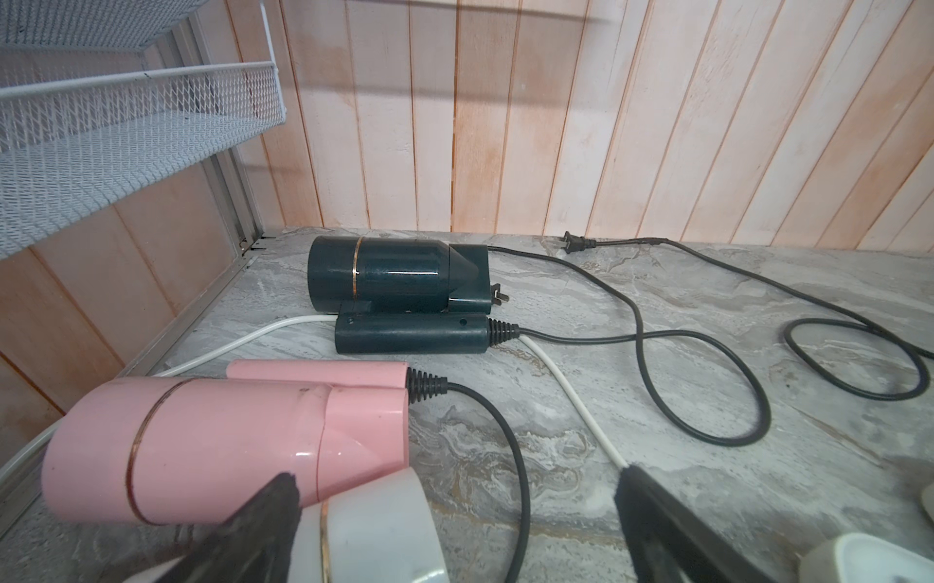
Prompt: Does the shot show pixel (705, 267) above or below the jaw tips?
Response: above

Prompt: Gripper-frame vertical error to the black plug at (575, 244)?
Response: 0.040 metres down

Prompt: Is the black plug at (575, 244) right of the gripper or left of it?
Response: right

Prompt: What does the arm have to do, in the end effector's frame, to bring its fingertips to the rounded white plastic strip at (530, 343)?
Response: 0.062 metres to the right, 0.072 metres down, 0.173 metres forward

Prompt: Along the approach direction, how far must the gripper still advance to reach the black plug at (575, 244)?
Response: around 0.329 metres

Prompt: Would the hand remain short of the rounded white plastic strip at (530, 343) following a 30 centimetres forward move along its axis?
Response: no

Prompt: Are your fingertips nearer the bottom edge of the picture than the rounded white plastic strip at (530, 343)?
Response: yes

